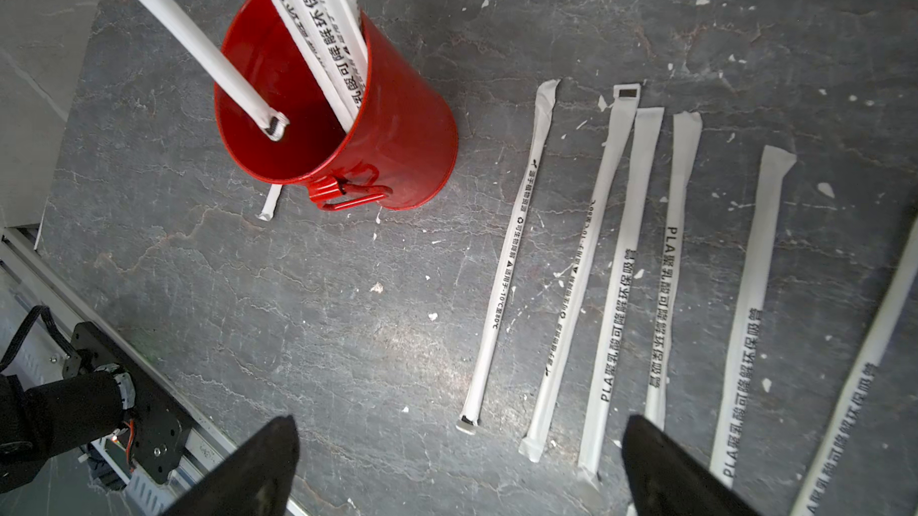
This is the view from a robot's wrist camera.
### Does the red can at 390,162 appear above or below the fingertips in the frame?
above

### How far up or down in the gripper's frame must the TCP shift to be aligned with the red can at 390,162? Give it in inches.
1.6 in up

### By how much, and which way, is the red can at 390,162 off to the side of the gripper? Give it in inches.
1.6 in left

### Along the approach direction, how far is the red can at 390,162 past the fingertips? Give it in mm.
116 mm

